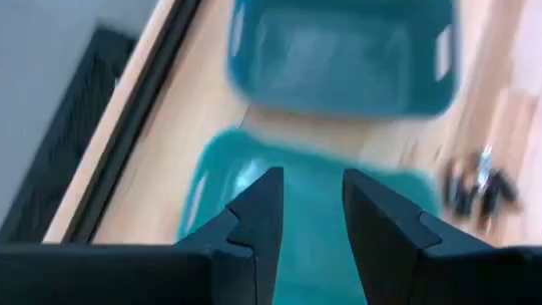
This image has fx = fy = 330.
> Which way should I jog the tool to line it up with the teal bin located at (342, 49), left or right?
right
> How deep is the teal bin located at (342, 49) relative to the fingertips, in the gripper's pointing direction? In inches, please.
10.9
